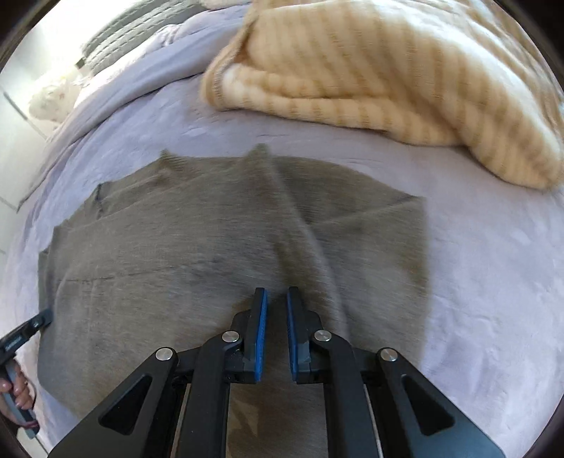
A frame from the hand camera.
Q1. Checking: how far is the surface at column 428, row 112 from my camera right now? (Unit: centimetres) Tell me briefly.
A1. 13.0cm.

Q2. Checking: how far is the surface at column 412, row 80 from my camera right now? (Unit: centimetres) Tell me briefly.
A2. 10.3cm.

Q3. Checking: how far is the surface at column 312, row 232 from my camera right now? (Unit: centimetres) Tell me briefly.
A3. 13.2cm.

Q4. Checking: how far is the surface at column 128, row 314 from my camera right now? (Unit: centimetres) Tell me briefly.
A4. 13.6cm.

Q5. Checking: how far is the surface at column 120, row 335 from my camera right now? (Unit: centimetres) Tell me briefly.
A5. 13.0cm.

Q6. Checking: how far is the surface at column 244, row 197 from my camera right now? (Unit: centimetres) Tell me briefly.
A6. 14.9cm.

